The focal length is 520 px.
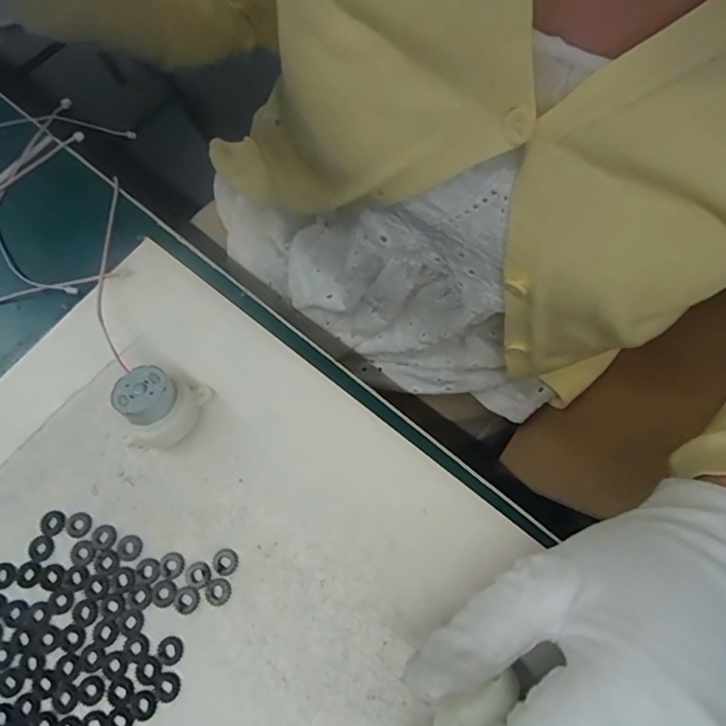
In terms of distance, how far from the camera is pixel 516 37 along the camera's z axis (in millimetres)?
182

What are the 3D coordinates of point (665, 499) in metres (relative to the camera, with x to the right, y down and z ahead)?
(0.124, 0.056, 0.212)

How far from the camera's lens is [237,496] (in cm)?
23.1

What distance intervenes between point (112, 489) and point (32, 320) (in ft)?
0.33

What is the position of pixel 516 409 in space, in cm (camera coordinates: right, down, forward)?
(11.3, 3.5, 38.3)

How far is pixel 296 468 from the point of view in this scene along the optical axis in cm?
23.5

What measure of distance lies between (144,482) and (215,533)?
0.04 metres

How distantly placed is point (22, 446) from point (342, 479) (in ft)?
0.49

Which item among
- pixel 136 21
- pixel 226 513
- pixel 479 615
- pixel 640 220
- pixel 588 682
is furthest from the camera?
pixel 136 21

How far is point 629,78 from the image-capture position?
6.97 inches

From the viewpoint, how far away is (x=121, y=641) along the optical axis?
0.21 meters

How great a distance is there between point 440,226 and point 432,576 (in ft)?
0.54

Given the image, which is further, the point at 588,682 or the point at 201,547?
the point at 201,547

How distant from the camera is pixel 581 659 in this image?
6.60 inches

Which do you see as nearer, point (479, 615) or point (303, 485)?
point (479, 615)

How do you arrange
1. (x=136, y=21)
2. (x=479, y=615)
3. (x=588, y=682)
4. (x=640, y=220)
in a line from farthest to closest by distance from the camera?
(x=136, y=21) > (x=640, y=220) > (x=479, y=615) > (x=588, y=682)

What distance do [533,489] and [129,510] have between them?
0.25 m

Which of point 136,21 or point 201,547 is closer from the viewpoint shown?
point 201,547

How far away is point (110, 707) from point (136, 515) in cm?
7.4

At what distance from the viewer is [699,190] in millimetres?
194

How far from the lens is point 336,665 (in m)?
0.21

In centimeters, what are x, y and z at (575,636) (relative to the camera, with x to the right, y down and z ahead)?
(7.2, 9.2, 17.6)

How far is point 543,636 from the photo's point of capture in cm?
18.2
